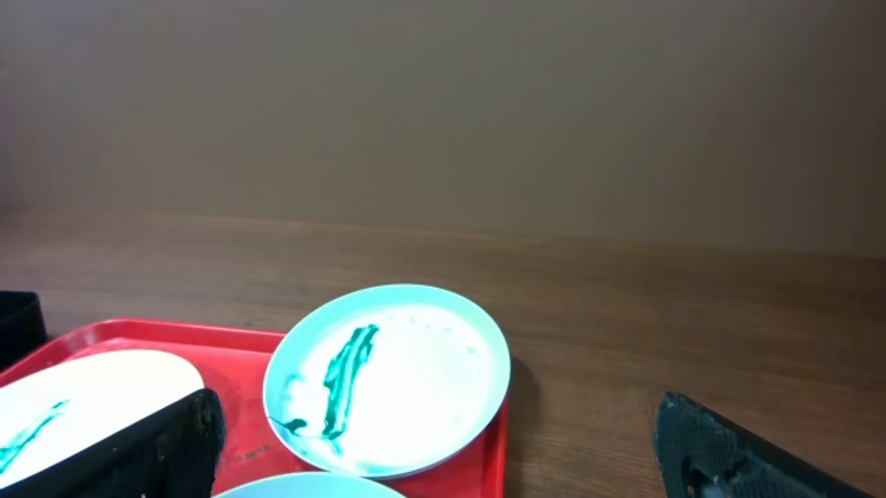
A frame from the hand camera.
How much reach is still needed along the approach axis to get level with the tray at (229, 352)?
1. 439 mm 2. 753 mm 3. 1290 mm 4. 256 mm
4

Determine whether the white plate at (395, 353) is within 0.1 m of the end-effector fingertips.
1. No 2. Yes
1

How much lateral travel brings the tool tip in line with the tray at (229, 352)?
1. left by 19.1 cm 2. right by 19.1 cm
1

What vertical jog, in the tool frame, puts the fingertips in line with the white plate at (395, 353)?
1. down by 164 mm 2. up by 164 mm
1

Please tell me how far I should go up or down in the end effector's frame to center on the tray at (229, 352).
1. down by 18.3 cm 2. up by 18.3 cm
1

